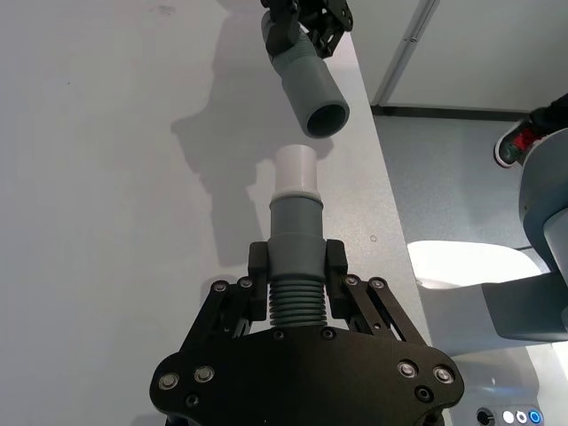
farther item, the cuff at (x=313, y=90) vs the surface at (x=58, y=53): The surface at (x=58, y=53)
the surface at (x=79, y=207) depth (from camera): 21.6 cm
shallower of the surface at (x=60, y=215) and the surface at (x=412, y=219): The surface at (x=60, y=215)
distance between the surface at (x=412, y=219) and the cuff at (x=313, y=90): 97.0 cm
